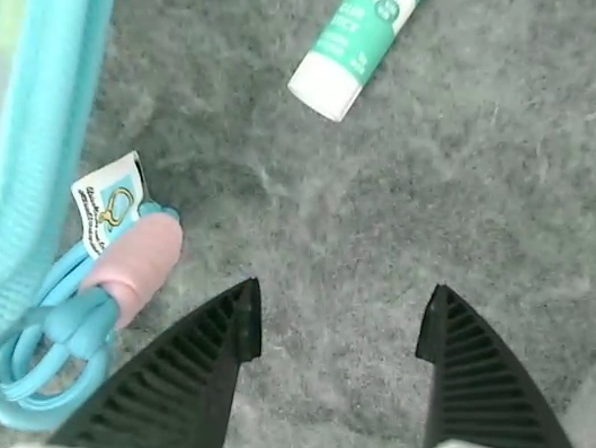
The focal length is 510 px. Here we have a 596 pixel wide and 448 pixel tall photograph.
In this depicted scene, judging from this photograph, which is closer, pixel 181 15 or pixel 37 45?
pixel 37 45

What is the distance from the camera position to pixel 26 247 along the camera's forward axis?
96 mm

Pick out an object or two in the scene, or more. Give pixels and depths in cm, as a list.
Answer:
- glue stick [373,25]: 15.0 cm

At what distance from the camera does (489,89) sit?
6.61 inches

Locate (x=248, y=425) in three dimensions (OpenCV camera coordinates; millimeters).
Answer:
(-17, 71, 179)

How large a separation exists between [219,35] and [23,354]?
12.5 cm

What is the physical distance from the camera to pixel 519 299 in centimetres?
17.3

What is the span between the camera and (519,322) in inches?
6.83

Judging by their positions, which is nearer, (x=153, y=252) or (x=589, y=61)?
(x=153, y=252)

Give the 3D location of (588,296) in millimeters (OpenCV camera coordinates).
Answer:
(99, 24, 172)

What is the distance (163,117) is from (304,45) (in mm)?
53

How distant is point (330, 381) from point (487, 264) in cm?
6.7

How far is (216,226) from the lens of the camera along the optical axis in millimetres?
175

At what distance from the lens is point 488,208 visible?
0.562ft

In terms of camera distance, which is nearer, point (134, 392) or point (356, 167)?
point (134, 392)

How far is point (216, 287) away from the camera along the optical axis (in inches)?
6.94

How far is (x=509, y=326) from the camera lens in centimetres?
17.4

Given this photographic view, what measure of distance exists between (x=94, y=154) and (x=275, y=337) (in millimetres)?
88
